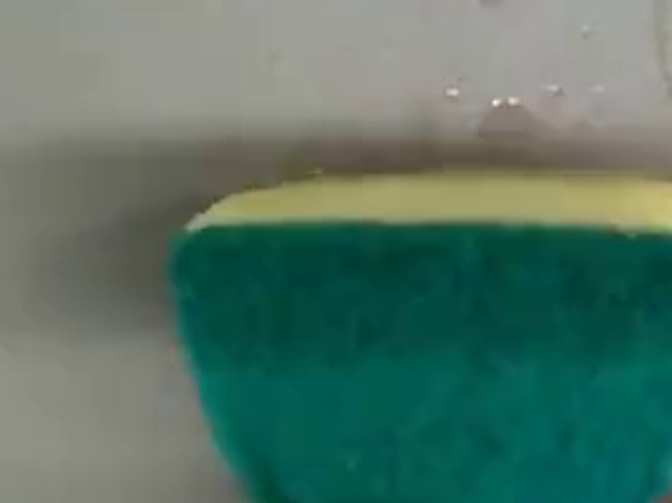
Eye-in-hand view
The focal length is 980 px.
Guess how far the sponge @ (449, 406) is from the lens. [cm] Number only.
12
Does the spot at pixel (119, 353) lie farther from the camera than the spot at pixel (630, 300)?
Yes.
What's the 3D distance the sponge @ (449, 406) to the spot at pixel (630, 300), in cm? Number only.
3
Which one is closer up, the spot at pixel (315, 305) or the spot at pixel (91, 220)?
spot at pixel (315, 305)
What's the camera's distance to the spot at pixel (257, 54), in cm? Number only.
15
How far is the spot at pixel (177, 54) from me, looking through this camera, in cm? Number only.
15
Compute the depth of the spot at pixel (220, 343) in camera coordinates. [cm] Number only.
13
